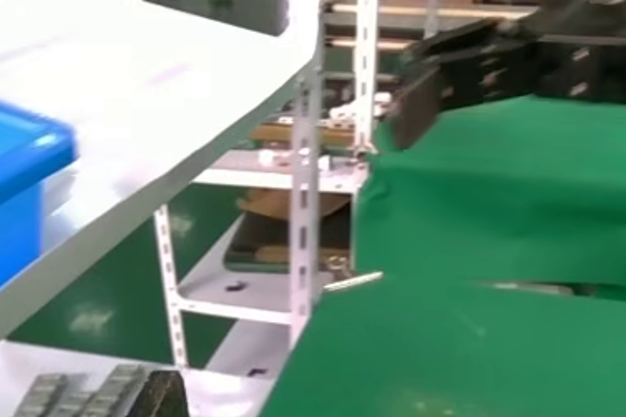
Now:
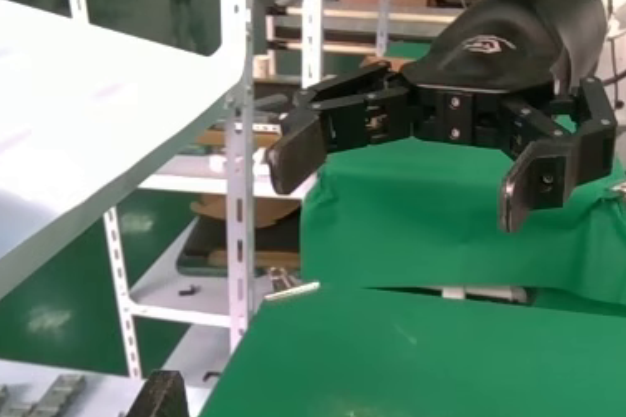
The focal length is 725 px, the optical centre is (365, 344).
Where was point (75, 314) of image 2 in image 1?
[119, 312]
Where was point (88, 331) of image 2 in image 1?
[132, 328]
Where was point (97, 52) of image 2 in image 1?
[161, 33]
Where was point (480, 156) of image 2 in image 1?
[543, 145]
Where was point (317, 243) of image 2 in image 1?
[371, 236]
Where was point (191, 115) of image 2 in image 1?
[266, 92]
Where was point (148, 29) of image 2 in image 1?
hidden
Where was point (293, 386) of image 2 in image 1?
[358, 376]
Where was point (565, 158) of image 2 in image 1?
out of view
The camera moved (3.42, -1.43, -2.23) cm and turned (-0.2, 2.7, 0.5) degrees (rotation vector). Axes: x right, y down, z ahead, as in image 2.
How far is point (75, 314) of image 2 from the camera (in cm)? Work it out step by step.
Match in image 1: (119, 312)
Lens distortion: small
With the camera's turn undone = (119, 312) rotated by (0.2, -2.7, -0.5) degrees = (80, 311)
Parallax in x = 80 - 75 = 5 px, too small to triangulate
Depth by eye: about 233.1 cm
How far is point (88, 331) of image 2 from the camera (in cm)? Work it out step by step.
Match in image 1: (132, 328)
Lens distortion: small
With the camera's turn undone = (132, 328) rotated by (0.2, -2.7, -0.5) degrees = (94, 327)
Parallax in x = 94 - 88 = 6 px, too small to triangulate
Depth by eye: about 226.3 cm
